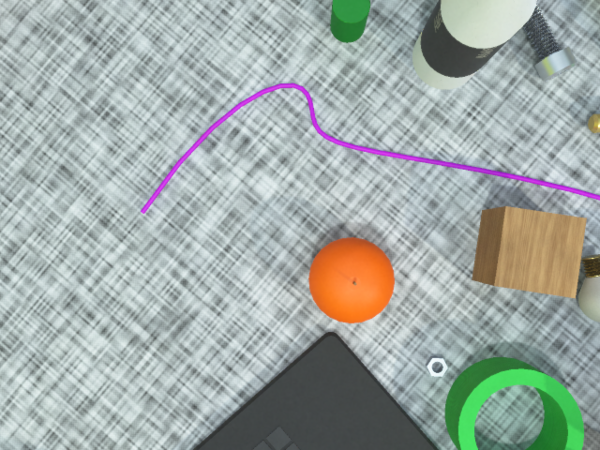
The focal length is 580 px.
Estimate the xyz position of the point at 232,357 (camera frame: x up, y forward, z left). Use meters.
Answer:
(-0.121, 0.528, 0.062)

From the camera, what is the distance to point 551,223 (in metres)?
0.462

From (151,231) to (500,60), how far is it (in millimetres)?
355

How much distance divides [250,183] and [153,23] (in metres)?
0.174

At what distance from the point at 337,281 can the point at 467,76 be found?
207 millimetres

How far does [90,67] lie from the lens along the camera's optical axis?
0.537 meters

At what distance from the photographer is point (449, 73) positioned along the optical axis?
0.482 metres

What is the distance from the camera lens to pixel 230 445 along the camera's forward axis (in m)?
0.514

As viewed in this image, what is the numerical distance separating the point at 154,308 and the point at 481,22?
14.20 inches

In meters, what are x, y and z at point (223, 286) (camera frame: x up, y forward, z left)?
(-0.056, 0.530, 0.070)

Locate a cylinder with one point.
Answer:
(349, 19)

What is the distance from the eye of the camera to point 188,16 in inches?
21.11

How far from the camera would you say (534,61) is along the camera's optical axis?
0.530 metres

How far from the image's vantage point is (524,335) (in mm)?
524

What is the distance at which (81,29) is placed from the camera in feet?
1.764
